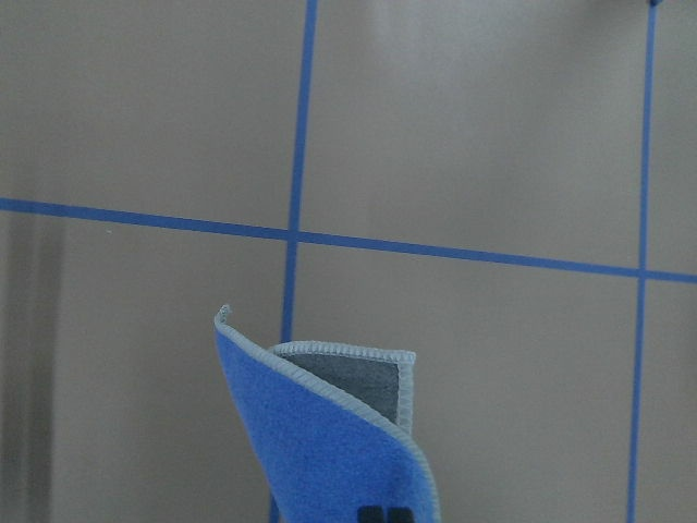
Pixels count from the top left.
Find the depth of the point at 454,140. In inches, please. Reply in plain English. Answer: Its depth is about 20.5 inches.
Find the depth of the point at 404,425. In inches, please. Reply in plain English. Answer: Its depth is about 7.1 inches.
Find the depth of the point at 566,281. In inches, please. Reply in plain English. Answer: Its depth is about 21.7 inches.
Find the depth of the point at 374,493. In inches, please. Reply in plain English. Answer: Its depth is about 6.4 inches.
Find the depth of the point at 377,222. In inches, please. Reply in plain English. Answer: Its depth is about 19.6 inches.
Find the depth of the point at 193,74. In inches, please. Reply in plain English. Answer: Its depth is about 18.0 inches.
